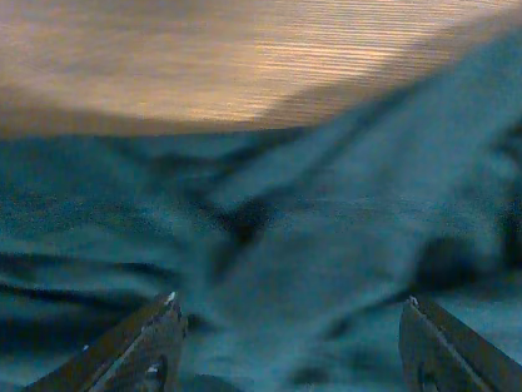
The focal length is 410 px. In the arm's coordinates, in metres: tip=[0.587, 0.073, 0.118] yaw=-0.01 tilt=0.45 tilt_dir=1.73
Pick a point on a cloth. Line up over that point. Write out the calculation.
Cloth: at (465, 193)
Spot straight below the gripper: (309, 238)
Gap right in the picture ≈ 0.077 m
Gap up in the picture ≈ 0.024 m
Picture right, in the arm's axes = (cos(yaw), sin(yaw)) = (cos(-0.01), sin(-0.01)) = (1.000, -0.010)
Picture up, in the arm's axes = (-sin(yaw), cos(yaw)) = (0.010, 1.000)
Move = gap right × picture right + gap up × picture up = 0.077 × (1.000, -0.010) + 0.024 × (0.010, 1.000) = (0.077, 0.023) m
New position = tip + move = (0.587, 0.073) + (0.077, 0.023) = (0.664, 0.096) m
Length of the move = √(0.077² + 0.023²) = 0.080 m
Already lined up (within 0.02 m)? 0.080 ≥ 0.02, so no
